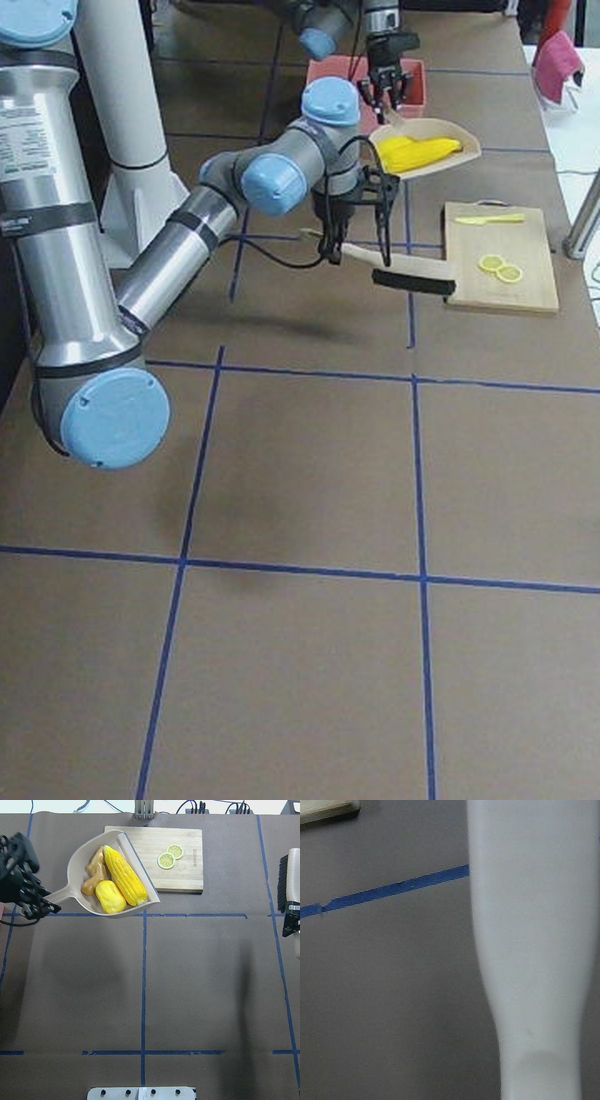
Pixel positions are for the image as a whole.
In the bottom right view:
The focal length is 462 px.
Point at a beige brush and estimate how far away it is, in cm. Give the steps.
Location: (532, 940)
Endpoints: (477, 952), (595, 949)
Span in pixels = sqrt((595 - 477)^2 + (952 - 949)^2) = 118 px
Physical span: about 3.5 cm
Distance = focal length * physical span / span in pixels = 462 * 3.5 / 118 = 13.7 cm
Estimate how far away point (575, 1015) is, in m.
0.134
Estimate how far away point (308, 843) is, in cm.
43.0
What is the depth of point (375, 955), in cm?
41.8
